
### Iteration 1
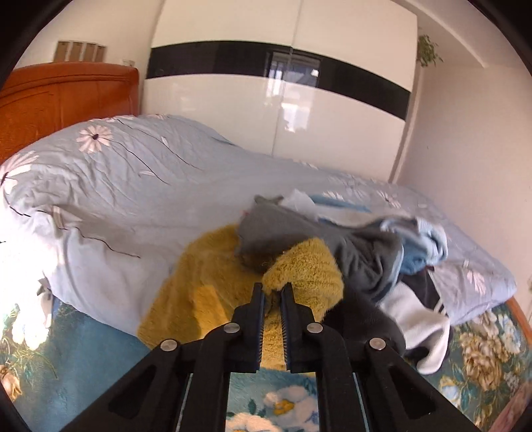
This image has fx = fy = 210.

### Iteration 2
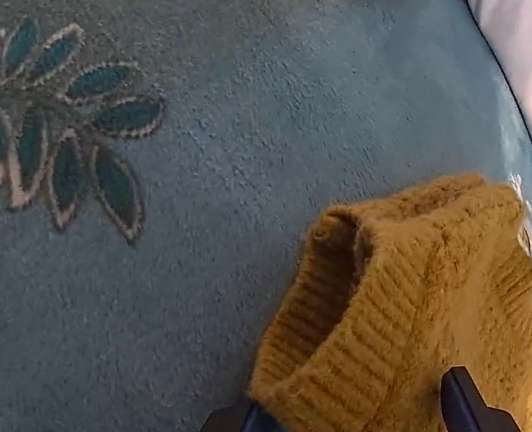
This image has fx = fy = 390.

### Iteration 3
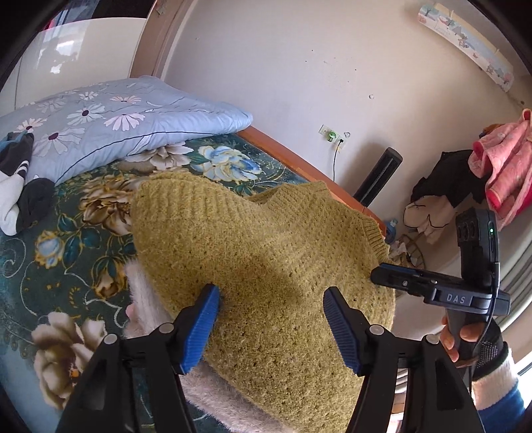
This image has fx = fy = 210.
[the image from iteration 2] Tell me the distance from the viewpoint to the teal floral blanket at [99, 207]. roughly 0.102 m
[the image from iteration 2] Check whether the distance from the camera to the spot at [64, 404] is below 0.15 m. yes
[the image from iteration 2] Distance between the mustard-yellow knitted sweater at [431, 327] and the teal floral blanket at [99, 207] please roughly 0.104 m
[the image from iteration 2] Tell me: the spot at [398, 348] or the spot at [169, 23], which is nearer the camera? the spot at [398, 348]
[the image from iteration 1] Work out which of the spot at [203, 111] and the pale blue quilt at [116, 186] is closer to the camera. the pale blue quilt at [116, 186]
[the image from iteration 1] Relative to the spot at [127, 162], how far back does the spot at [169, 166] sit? roughly 0.133 m
